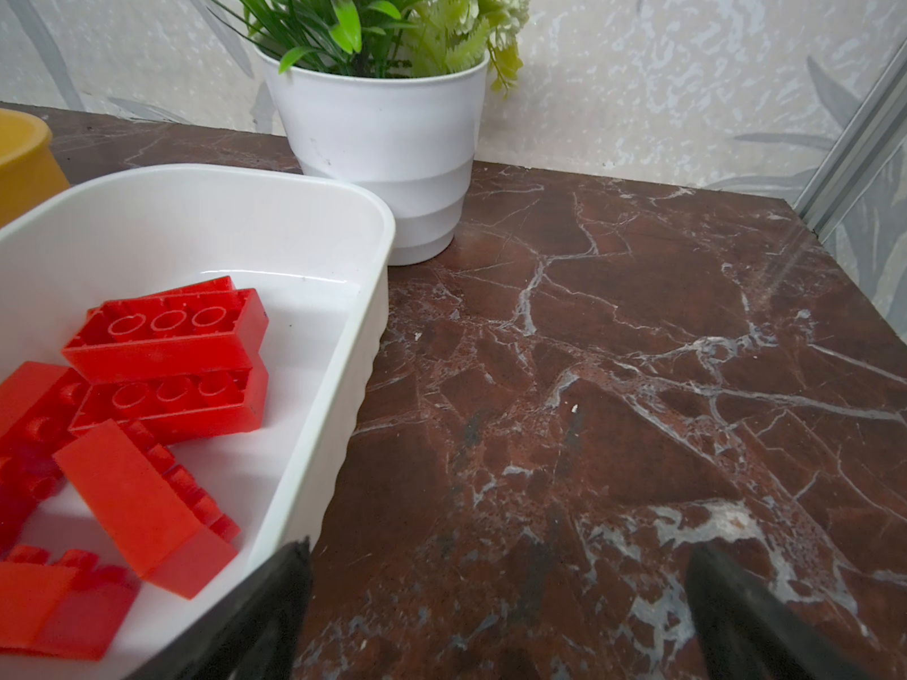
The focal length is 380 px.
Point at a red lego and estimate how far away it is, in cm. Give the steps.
Position in the image: (165, 522)
Opposite edges: (82, 436), (212, 577)
Apparent size = √((212 − 82)² + (577 − 436)²) = 192 px
Physical size ≈ 7.1 cm
Distance from the camera = focal length × physical size / apparent size = 380 × 7.1 / 192 = 14.1 cm
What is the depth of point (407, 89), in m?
0.18
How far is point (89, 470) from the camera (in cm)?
13.9
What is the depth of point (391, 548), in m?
0.16
